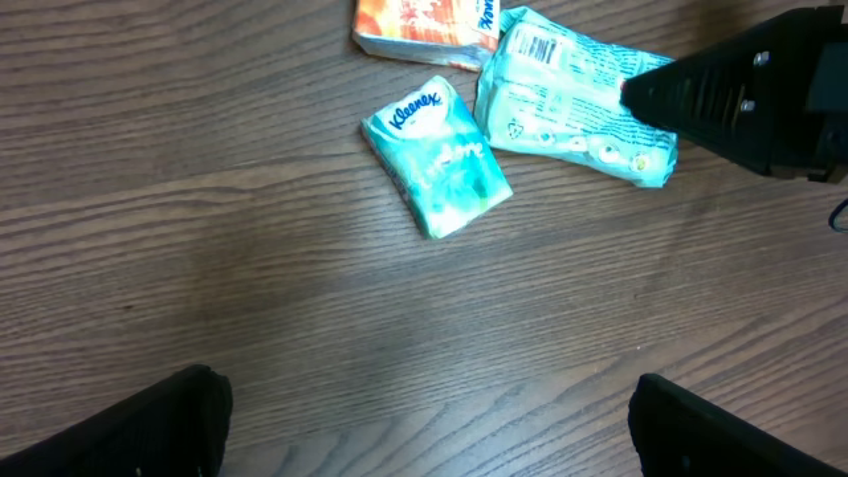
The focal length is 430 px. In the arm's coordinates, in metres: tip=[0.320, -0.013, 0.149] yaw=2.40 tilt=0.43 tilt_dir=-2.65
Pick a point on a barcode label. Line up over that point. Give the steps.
Barcode label: at (534, 45)
Where the gripper would land: (383, 284)
Gap right in the image ≈ 0.080 m
Gap up in the image ≈ 0.133 m
Image right, in the arm's axes = (cos(yaw), sin(yaw)) = (cos(2.40), sin(2.40)) = (-0.737, 0.675)
Image up, in the arm's axes = (-sin(yaw), cos(yaw)) = (-0.675, -0.737)
Move = gap right × image right + gap up × image up = 0.080 × (-0.737, 0.675) + 0.133 × (-0.675, -0.737) = (-0.149, -0.044) m
Target = tip + move = (0.320, -0.013) + (-0.149, -0.044) = (0.171, -0.057) m
Distance to move = √((-0.149)² + (-0.044)²) = 0.155 m
Lined up before moving (within 0.02 m)? 0.155 ≥ 0.02, so no
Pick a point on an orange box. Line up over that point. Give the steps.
Orange box: at (440, 32)
Where the gripper would land: (383, 284)
Gap right in the image ≈ 0.027 m
Gap up in the image ≈ 0.133 m
Image right, in the arm's axes = (cos(yaw), sin(yaw)) = (cos(2.40), sin(2.40)) = (-0.737, 0.675)
Image up, in the arm's axes = (-sin(yaw), cos(yaw)) = (-0.675, -0.737)
Move = gap right × image right + gap up × image up = 0.027 × (-0.737, 0.675) + 0.133 × (-0.675, -0.737) = (-0.110, -0.080) m
Target = tip + move = (0.320, -0.013) + (-0.110, -0.080) = (0.210, -0.093) m
Distance to move = √((-0.110)² + (-0.080)²) = 0.136 m
Lined up before moving (within 0.02 m)? 0.136 ≥ 0.02, so no
